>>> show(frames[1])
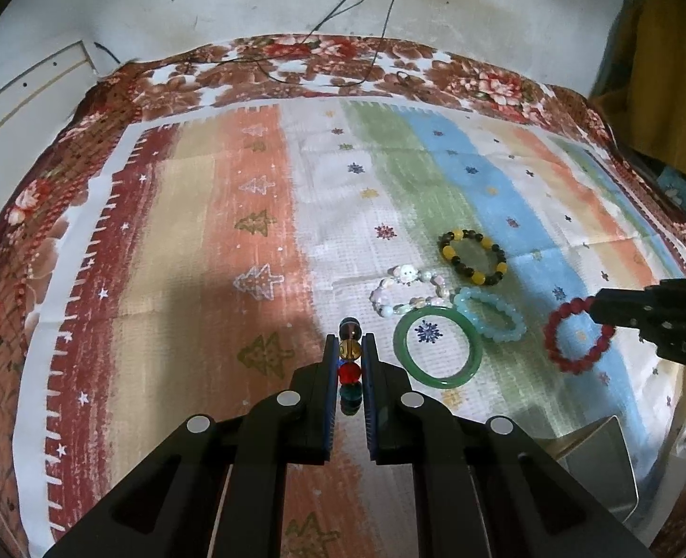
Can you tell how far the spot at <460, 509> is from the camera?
4.0 centimeters.
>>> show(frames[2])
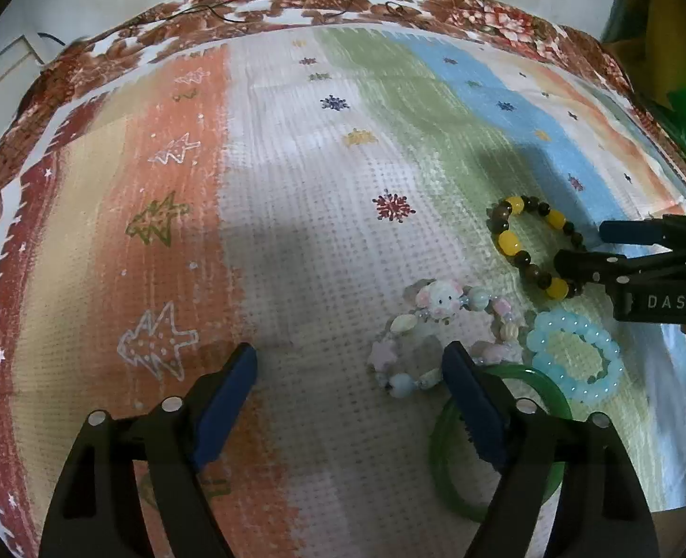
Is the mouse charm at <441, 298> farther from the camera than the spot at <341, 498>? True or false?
True.
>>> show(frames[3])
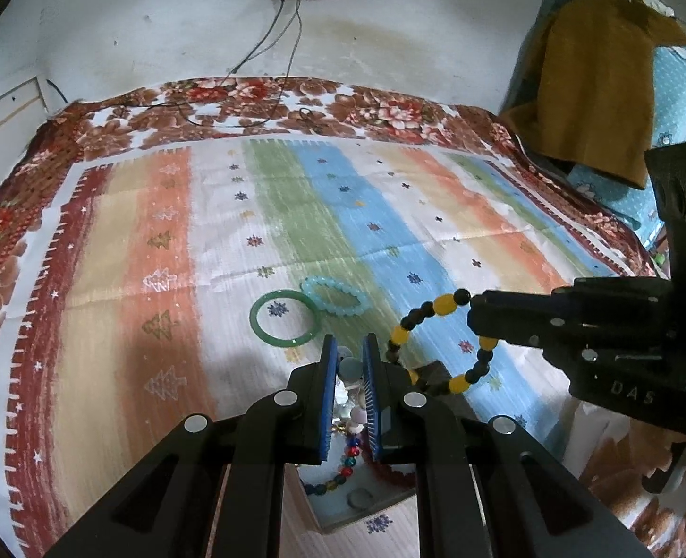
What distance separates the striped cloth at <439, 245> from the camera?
46.5 centimeters.
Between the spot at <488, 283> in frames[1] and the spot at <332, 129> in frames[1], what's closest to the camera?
The spot at <488, 283> in frames[1].
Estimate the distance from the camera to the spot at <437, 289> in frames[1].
26.6 centimeters.
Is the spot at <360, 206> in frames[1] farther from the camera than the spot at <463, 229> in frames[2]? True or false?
True.
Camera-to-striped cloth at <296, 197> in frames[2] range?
15.2 centimeters.
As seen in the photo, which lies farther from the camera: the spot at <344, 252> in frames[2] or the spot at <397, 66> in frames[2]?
The spot at <397, 66> in frames[2].
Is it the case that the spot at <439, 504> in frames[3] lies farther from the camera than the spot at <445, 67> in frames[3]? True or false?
False.
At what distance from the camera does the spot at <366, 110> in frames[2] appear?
20.1 centimeters.
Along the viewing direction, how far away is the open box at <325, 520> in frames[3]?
17.3 centimeters.
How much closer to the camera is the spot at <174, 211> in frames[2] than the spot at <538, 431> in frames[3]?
10.5 centimeters.
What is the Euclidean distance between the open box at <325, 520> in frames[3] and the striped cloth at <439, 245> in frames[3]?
42.2 centimeters.
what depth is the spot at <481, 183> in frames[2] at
17.1 centimeters.
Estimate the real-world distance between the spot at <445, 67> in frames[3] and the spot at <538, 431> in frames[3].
137.4 centimeters.
